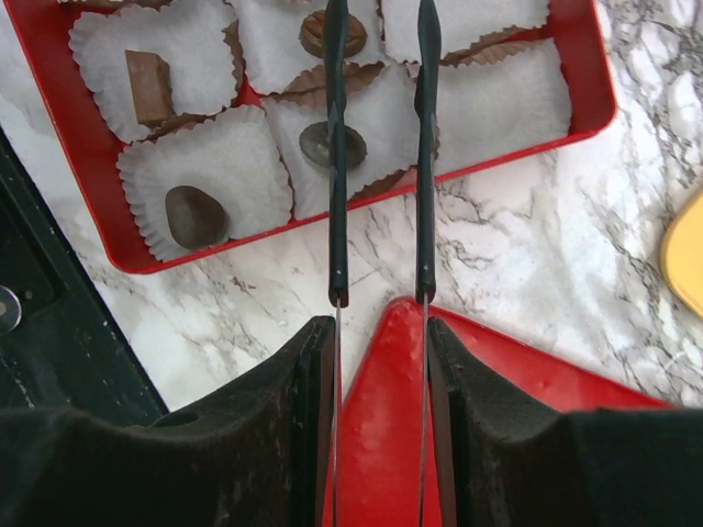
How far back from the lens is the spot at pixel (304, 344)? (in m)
I'd estimate 0.116 metres.
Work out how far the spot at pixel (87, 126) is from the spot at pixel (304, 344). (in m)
Approximately 0.192 metres.
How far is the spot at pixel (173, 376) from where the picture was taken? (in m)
0.296 metres from the camera.
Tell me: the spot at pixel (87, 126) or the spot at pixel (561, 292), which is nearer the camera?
The spot at pixel (87, 126).
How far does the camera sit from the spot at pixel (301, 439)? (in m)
0.090 metres from the camera.
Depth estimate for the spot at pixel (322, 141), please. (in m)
0.257 metres from the camera.
